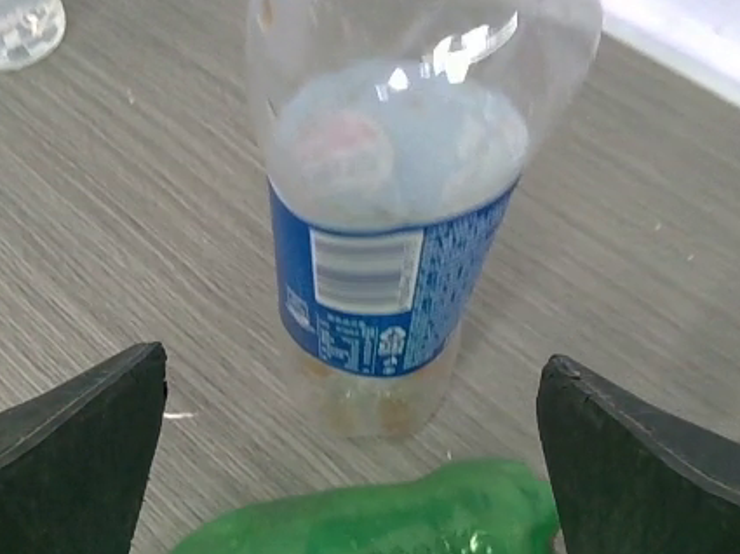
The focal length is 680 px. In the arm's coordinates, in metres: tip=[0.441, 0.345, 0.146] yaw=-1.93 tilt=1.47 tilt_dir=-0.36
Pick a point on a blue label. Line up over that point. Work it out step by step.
Blue label: at (370, 302)
Spot straight below the gripper: (336, 485)
Error right in the picture ~ 0.005 m
Error up in the picture ~ 0.022 m
Picture right, in the arm's axes = (cos(yaw), sin(yaw)) = (cos(-1.93), sin(-1.93)) = (-0.352, -0.936)
Picture up, in the arm's axes = (-sin(yaw), cos(yaw)) = (0.936, -0.352)
Move = error right * picture right + error up * picture up = 0.005 * (-0.352, -0.936) + 0.022 * (0.936, -0.352) = (0.019, -0.012) m
Goal = tip + move = (0.441, 0.345) + (0.019, -0.012) = (0.460, 0.333) m
Length of the move = sqrt(0.019**2 + (-0.012)**2) = 0.022 m
Lined up before moving (within 0.02 m)? 0.022 >= 0.02, so no
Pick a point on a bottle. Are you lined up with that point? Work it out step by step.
Bottle: at (382, 150)
Spot straight below the gripper: (336, 485)
Error right in the picture ~ 0.005 m
Error up in the picture ~ 0.030 m
Picture right, in the arm's axes = (cos(yaw), sin(yaw)) = (cos(-1.93), sin(-1.93)) = (-0.352, -0.936)
Picture up, in the arm's axes = (-sin(yaw), cos(yaw)) = (0.936, -0.352)
Move = error right * picture right + error up * picture up = 0.005 * (-0.352, -0.936) + 0.030 * (0.936, -0.352) = (0.026, -0.015) m
Goal = tip + move = (0.441, 0.345) + (0.026, -0.015) = (0.467, 0.330) m
Length of the move = sqrt(0.026**2 + (-0.015)**2) = 0.030 m
Lined up (within 0.02 m)? 0.030 >= 0.02, so no
